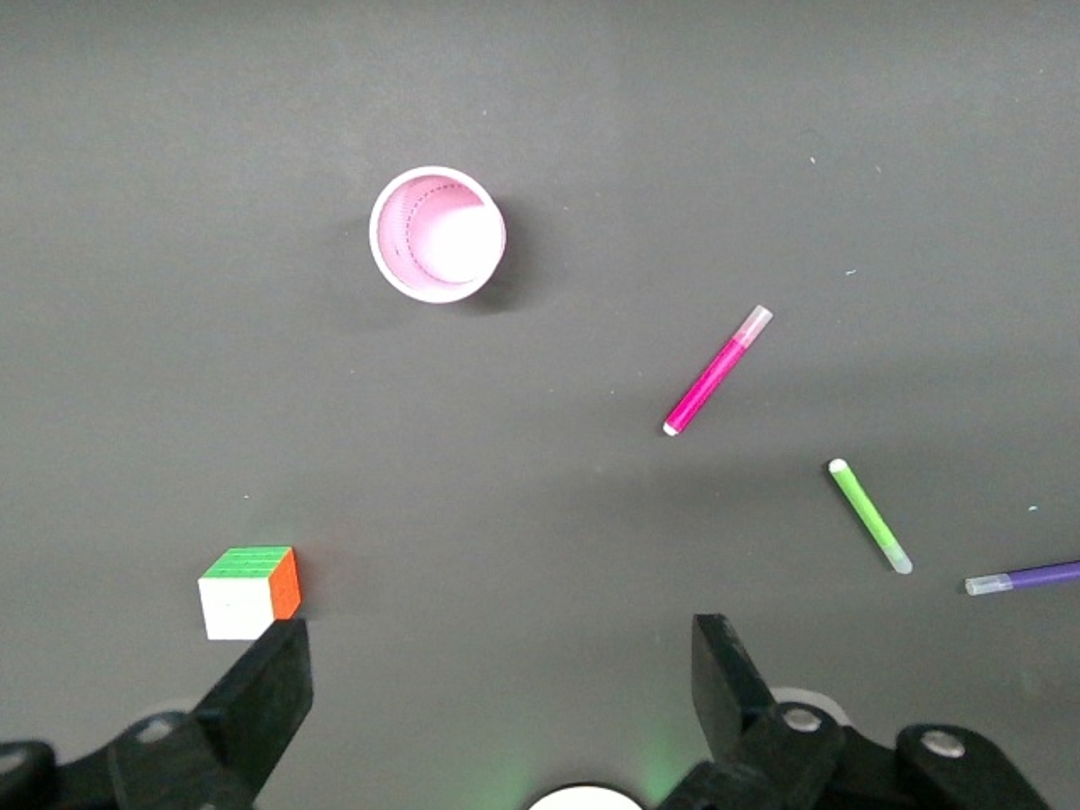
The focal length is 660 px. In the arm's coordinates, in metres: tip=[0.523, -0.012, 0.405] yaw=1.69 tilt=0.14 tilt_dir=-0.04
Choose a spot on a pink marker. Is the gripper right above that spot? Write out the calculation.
Pink marker: pixel (726, 361)
Going straight down, the gripper lands at: (543, 375)
Offset right in the image ≈ 0.156 m
Offset up in the image ≈ 0.009 m
Image right, in the arm's axes = (cos(yaw), sin(yaw)) = (cos(1.69), sin(1.69)) = (-0.119, 0.993)
Image up, in the arm's axes = (-sin(yaw), cos(yaw)) = (-0.993, -0.119)
Move = offset right × image right + offset up × image up = 0.156 × (-0.119, 0.993) + 0.009 × (-0.993, -0.119) = (-0.028, 0.154) m
New position = tip + move = (0.523, -0.012) + (-0.028, 0.154) = (0.495, 0.142) m
Distance to move = √((-0.028)² + 0.154²) = 0.157 m
Lined up (within 0.02 m)? 0.157 ≥ 0.02, so no
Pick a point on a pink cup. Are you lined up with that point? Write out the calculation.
Pink cup: pixel (436, 223)
Going straight down, the gripper lands at: (543, 375)
Offset right in the image ≈ -0.083 m
Offset up in the image ≈ 0.128 m
Image right, in the arm's axes = (cos(yaw), sin(yaw)) = (cos(1.69), sin(1.69)) = (-0.119, 0.993)
Image up, in the arm's axes = (-sin(yaw), cos(yaw)) = (-0.993, -0.119)
Move = offset right × image right + offset up × image up = -0.083 × (-0.119, 0.993) + 0.128 × (-0.993, -0.119) = (-0.117, -0.098) m
New position = tip + move = (0.523, -0.012) + (-0.117, -0.098) = (0.406, -0.110) m
Distance to move = √((-0.117)² + (-0.098)²) = 0.153 m
Lined up (within 0.02 m)? 0.153 ≥ 0.02, so no
